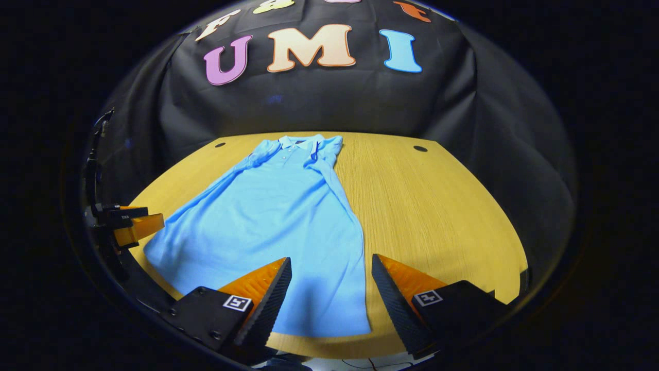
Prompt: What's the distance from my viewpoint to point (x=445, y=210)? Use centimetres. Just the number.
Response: 27.2

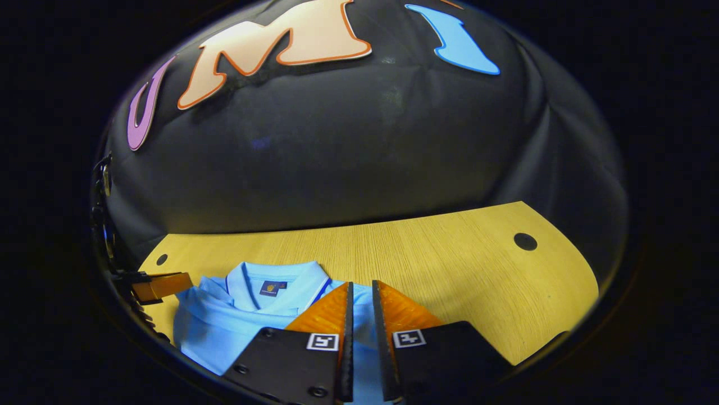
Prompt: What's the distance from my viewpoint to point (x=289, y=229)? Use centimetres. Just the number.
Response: 33.3

